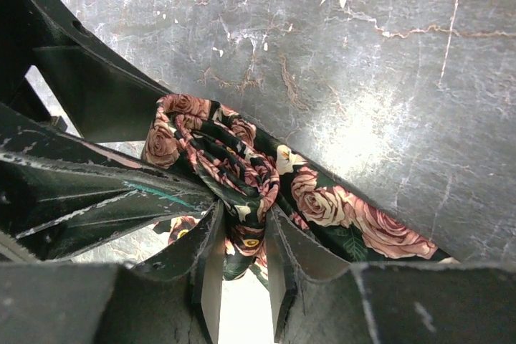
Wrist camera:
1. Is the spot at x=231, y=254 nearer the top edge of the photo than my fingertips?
No.
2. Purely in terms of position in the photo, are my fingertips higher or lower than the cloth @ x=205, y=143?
Lower.
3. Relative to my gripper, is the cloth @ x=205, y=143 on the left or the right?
Left.
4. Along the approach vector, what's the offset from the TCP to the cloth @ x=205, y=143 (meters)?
Approximately 0.024m.
